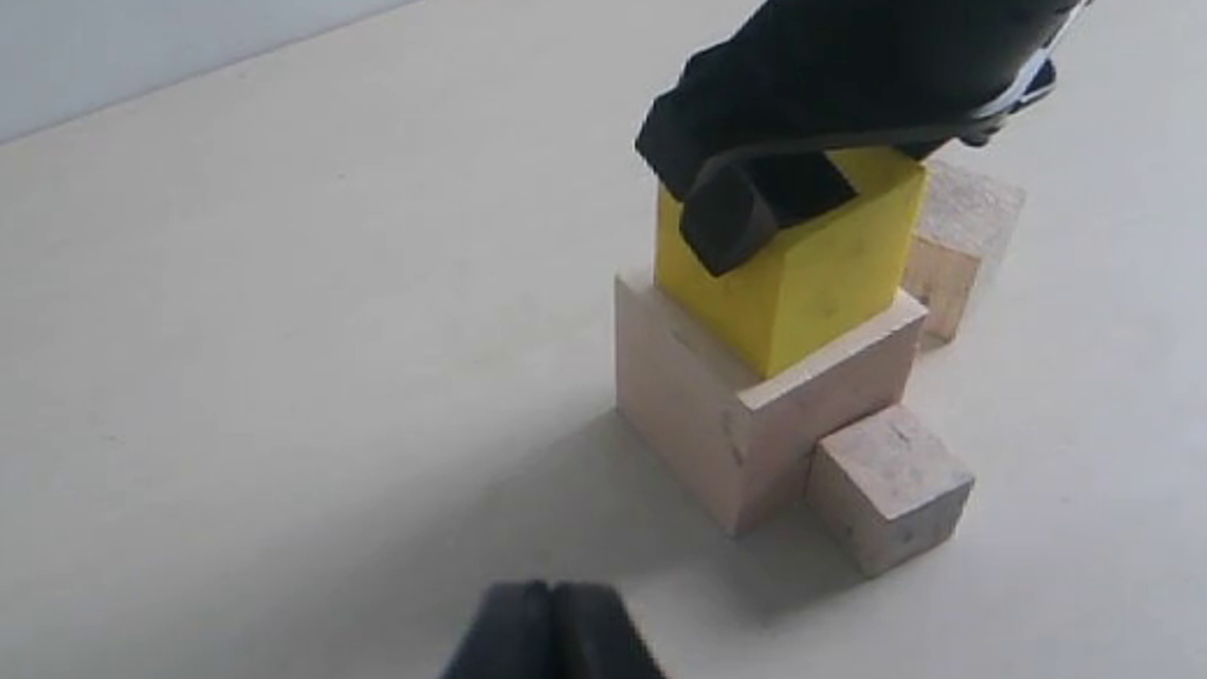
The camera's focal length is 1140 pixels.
Input: what is distance of the yellow cube located at x=829, y=270 to the camera
Round it. Answer in a sentence.
Output: Looking through the camera, the yellow cube located at x=829, y=270 is about 35 cm away.
Input: Quick check: width of the tiny wood cube located at x=887, y=487? Round it. Answer in a sentence.
Output: The true width of the tiny wood cube located at x=887, y=487 is 5 cm.
Input: Give me the depth of the large pale wood cube located at x=736, y=433. Round it. Answer in a sentence.
Output: Relative to the camera, the large pale wood cube located at x=736, y=433 sits at a depth of 39 cm.
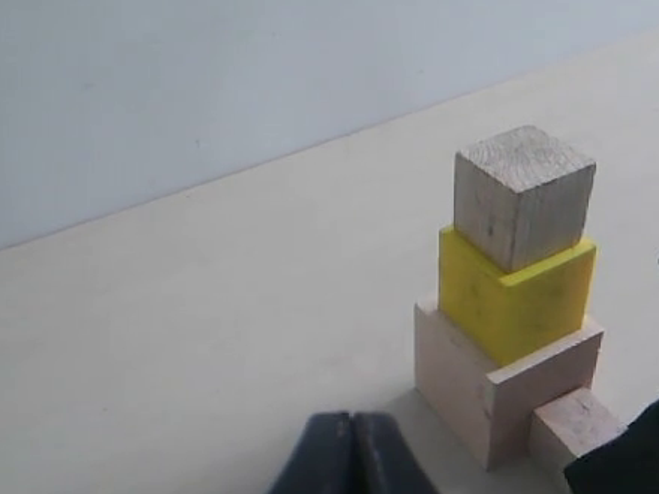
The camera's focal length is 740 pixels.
Input: what is distance of the yellow cube located at x=518, y=312 to the camera
Round it. Answer in a sentence.
Output: Looking through the camera, the yellow cube located at x=518, y=312 is about 36 cm away.
Input: Quick check: width of the large pale wood cube located at x=521, y=181? Round it. Answer in a sentence.
Output: The true width of the large pale wood cube located at x=521, y=181 is 7 cm.
Input: Give me the depth of the large pale wood cube located at x=521, y=181. Round it. Answer in a sentence.
Output: Relative to the camera, the large pale wood cube located at x=521, y=181 sits at a depth of 32 cm.
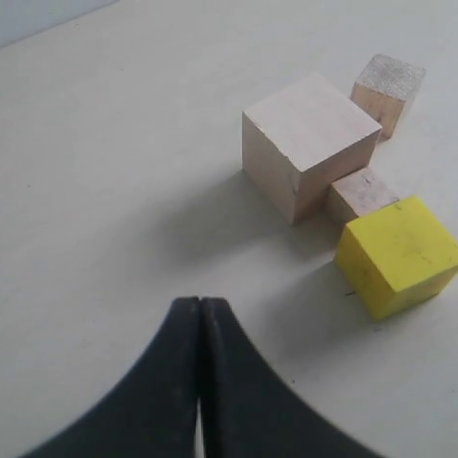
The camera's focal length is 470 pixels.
Input: what is distance of the yellow cube located at x=399, y=257 to the camera
Round it. Answer in a sentence.
Output: Looking through the camera, the yellow cube located at x=399, y=257 is about 33 cm away.
Input: Quick check: width of the yellow cube located at x=399, y=257? Round it. Answer in a sentence.
Output: The true width of the yellow cube located at x=399, y=257 is 8 cm.
Input: Give me the depth of the large pale wood cube located at x=308, y=135. Round it. Answer in a sentence.
Output: Relative to the camera, the large pale wood cube located at x=308, y=135 sits at a depth of 37 cm.
